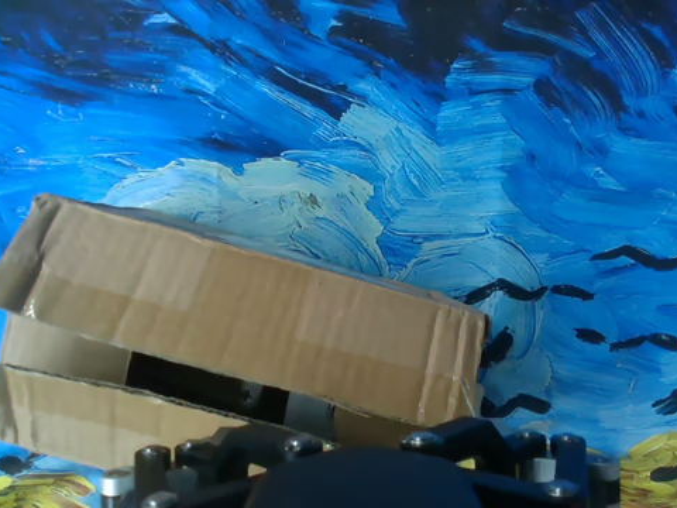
Query: Quick one: depth of the surface at <287, 93> in centimeters? No need to be exact.
Result: 42 cm
Query: Give me the depth of the surface at <621, 361>. [centimeters] No need to be exact.
Result: 42 cm
Query: how far the surface at <209, 45> from the surface at <563, 196>
[centimeters] No need to be exact.
Result: 25 cm
Query: How far from the surface at <99, 52> is the surface at <621, 361> in centimeters? No need to be exact.
Result: 40 cm
Query: For this image, is the surface at <614, 137> less than 20 cm away from the camera? True or false?
Result: False
Query: When you look at this picture and think about how far things are from the camera, which would you say is nearer, the surface at <289, 381> or the surface at <99, 52>?
Result: The surface at <289, 381>
